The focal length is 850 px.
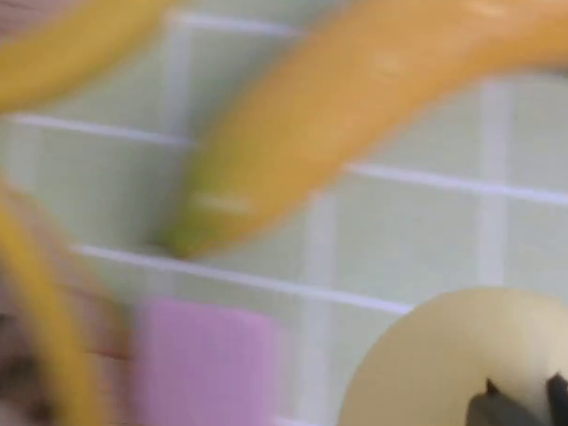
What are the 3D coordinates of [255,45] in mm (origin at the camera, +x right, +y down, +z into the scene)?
(-9, -54, 280)

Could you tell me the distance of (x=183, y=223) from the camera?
253 millimetres

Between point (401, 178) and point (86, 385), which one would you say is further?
point (401, 178)

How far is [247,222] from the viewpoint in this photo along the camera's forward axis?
241 mm

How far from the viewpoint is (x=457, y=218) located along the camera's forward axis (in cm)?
26.3

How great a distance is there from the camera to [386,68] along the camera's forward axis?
9.38 inches

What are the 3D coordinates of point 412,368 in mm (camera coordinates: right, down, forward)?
(19, 23, 127)

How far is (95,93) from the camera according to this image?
0.283 metres

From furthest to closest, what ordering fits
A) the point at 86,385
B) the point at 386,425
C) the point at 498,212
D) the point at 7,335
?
the point at 498,212
the point at 7,335
the point at 86,385
the point at 386,425

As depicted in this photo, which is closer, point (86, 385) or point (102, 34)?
point (86, 385)

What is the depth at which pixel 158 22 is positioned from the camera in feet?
0.914

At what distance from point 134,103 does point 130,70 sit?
0.039 feet

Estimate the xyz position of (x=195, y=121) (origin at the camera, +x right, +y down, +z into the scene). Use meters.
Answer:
(-0.028, -0.030, 0.275)

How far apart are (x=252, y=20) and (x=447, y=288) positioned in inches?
4.20

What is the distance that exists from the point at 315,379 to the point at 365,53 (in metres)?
0.096

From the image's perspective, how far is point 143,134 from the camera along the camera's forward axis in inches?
10.92

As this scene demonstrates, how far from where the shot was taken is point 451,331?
12.9cm

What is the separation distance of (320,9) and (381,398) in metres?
0.180

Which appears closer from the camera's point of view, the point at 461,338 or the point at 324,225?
the point at 461,338

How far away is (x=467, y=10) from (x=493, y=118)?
41 mm

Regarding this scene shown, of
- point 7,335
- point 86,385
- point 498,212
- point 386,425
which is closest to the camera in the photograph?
point 386,425

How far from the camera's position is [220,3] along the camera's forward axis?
0.285 m

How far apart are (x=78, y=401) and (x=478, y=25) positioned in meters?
0.145
